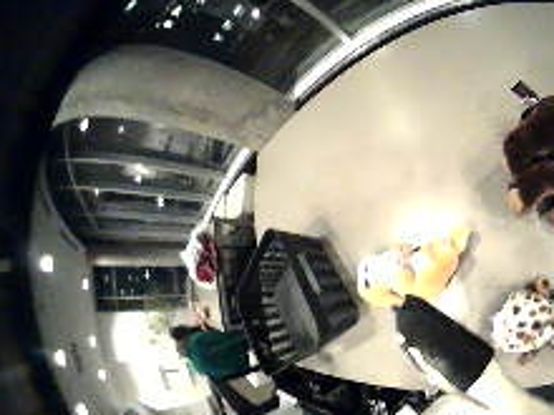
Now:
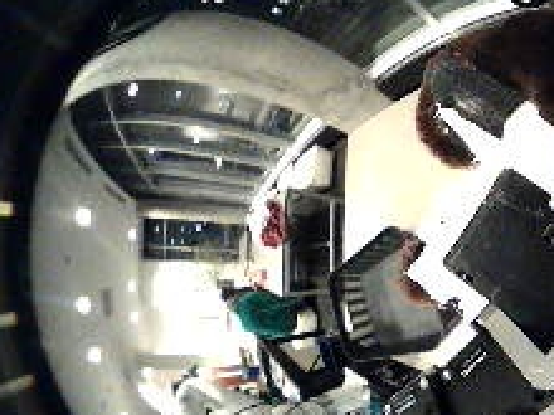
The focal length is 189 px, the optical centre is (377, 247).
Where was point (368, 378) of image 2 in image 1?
[296, 395]
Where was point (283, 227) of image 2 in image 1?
[215, 259]
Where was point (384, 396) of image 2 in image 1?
[314, 412]
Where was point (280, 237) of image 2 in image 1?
[213, 269]
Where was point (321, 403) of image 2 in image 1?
out of view
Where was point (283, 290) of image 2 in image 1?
[223, 324]
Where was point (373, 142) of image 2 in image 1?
[274, 158]
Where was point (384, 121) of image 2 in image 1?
[282, 137]
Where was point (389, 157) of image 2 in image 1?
[284, 169]
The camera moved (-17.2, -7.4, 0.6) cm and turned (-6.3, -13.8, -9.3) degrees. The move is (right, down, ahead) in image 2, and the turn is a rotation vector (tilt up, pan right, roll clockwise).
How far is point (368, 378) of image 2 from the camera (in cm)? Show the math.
Same point in image 1: (296, 395)
Lens distortion: too large to triangulate
Estimated depth ≈ 59.4 cm
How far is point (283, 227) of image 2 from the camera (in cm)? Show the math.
Same point in image 1: (215, 259)
Lens distortion: too large to triangulate
Estimated depth ≈ 146.5 cm
